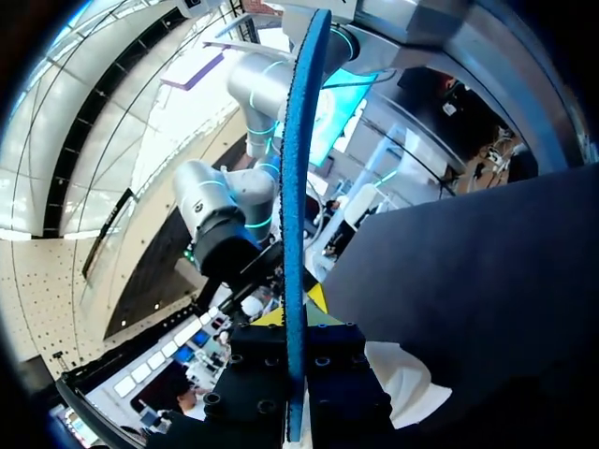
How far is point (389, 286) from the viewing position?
0.404 m

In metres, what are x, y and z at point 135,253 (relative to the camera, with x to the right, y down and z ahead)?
(-4.697, 0.716, 4.271)

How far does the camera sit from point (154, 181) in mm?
4325

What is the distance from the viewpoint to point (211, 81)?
346.4 cm

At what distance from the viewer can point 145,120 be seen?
143.89 inches

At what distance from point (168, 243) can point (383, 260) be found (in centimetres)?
645.9

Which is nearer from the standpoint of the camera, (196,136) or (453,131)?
(453,131)

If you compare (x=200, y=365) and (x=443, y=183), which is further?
(x=200, y=365)

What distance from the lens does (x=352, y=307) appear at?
51.2 centimetres

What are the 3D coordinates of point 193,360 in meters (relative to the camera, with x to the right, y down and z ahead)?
(-3.095, 3.895, 4.306)

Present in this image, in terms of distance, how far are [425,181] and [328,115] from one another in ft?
4.130

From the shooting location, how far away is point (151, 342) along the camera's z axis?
168.68 inches

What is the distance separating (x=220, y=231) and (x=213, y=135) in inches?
230.94

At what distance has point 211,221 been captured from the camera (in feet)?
0.888

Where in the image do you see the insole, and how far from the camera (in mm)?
(295,206), 61 mm

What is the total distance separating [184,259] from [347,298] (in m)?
6.818

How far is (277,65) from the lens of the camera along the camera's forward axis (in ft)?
0.943

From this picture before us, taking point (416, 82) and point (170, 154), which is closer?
point (416, 82)
